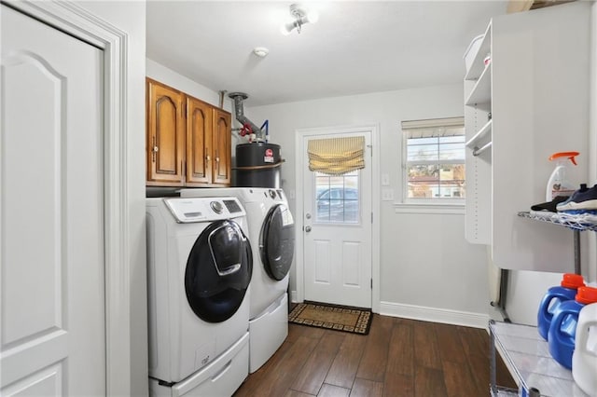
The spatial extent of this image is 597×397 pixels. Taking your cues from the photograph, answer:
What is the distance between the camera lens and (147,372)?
4.54ft

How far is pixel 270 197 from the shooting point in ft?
7.47

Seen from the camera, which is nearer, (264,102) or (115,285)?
(115,285)

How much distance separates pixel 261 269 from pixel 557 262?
5.34 ft

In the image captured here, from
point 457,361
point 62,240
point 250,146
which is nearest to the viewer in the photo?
point 62,240

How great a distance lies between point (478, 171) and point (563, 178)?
0.77m

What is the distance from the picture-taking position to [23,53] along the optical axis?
925 millimetres

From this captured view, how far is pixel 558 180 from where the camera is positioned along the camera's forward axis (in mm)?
1003

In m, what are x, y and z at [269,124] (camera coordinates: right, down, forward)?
(-0.35, -0.89, 3.34)

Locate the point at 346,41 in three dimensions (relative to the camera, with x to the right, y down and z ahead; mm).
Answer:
(325, -1065, 1895)

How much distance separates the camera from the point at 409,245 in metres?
2.84

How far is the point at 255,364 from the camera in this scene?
1.97m

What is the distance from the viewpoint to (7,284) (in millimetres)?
884

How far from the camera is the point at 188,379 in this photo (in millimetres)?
1430

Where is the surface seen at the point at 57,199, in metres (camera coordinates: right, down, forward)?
(-0.87, 0.01, 1.01)

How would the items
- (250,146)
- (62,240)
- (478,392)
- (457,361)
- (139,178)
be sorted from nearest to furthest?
1. (62,240)
2. (139,178)
3. (478,392)
4. (457,361)
5. (250,146)

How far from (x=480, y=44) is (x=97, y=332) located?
2177 mm

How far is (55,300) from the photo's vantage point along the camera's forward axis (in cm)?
101

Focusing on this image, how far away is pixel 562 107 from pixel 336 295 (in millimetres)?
2562

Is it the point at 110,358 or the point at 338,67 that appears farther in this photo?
the point at 338,67

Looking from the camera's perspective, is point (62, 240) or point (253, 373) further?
point (253, 373)

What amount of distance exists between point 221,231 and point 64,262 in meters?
0.70

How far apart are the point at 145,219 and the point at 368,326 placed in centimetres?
219
